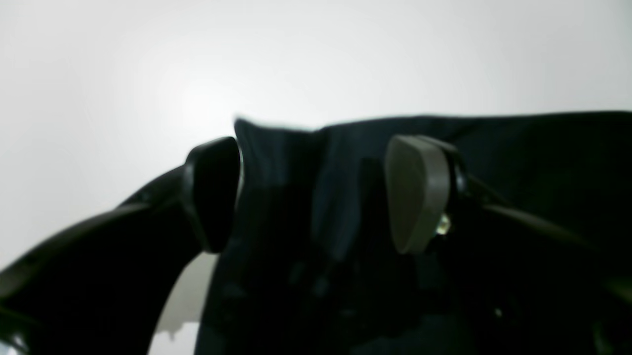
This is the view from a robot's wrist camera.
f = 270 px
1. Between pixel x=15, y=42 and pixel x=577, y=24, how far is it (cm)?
approximately 35.2 centimeters
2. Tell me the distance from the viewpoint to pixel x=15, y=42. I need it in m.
approximately 0.154 meters
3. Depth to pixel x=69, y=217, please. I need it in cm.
approximately 14.1 centimeters
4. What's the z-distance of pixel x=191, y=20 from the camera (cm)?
approximately 16.1 centimeters
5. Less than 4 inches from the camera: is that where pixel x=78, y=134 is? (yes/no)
no
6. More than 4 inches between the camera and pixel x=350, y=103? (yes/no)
yes
